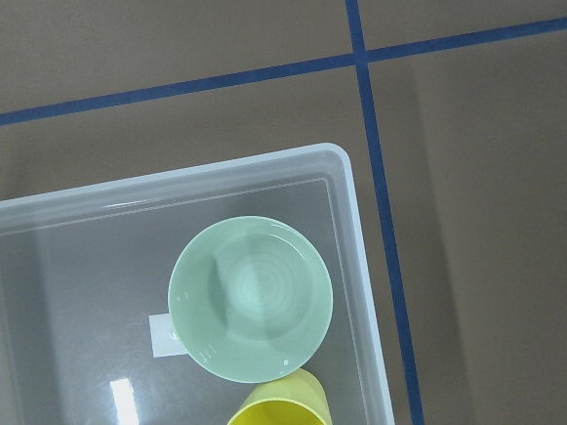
width (the round pale mint-green bowl) ... 12.5 centimetres
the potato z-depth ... No potato in view
